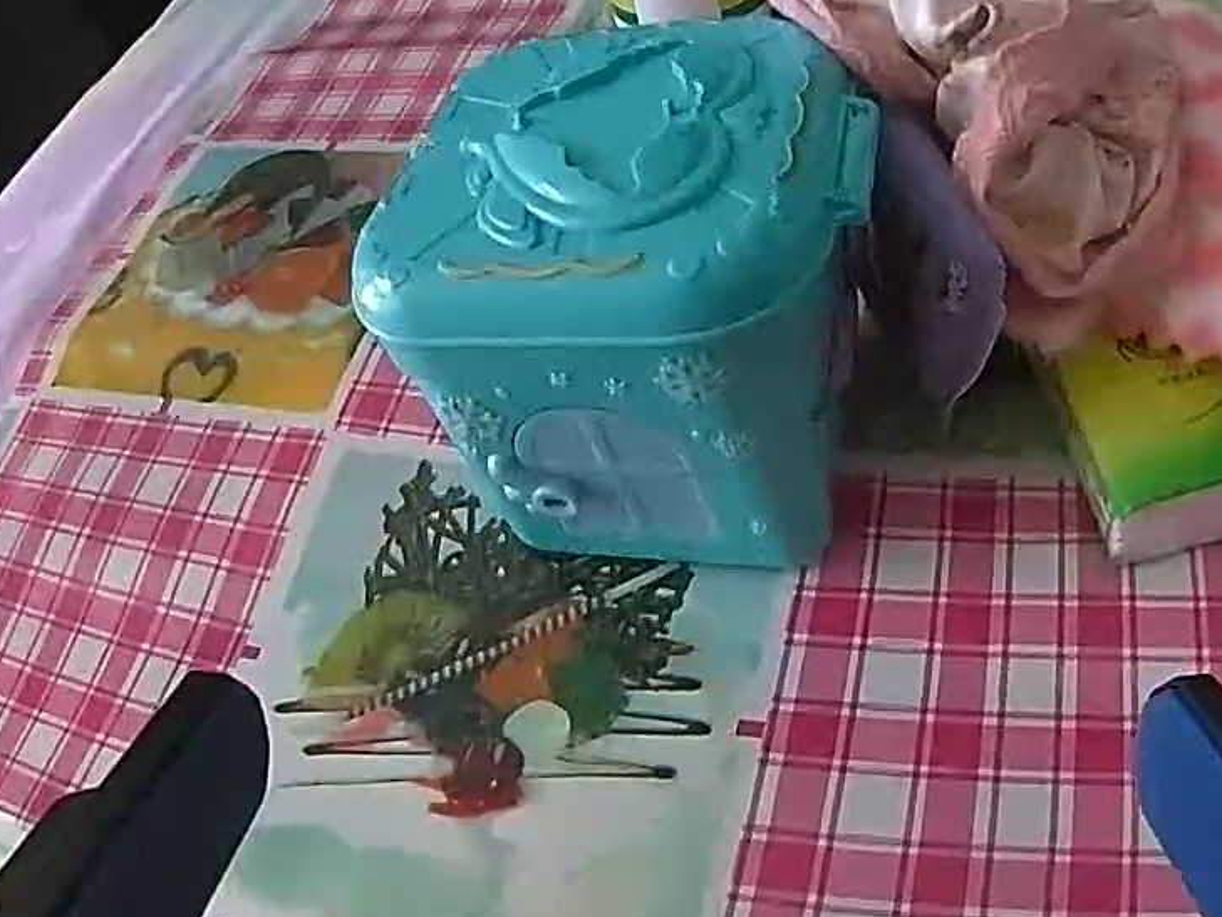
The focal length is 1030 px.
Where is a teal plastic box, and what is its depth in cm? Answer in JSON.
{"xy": [600, 269], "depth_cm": 14.6}
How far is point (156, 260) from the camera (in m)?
0.311
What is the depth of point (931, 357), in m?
0.187
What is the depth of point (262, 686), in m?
0.207
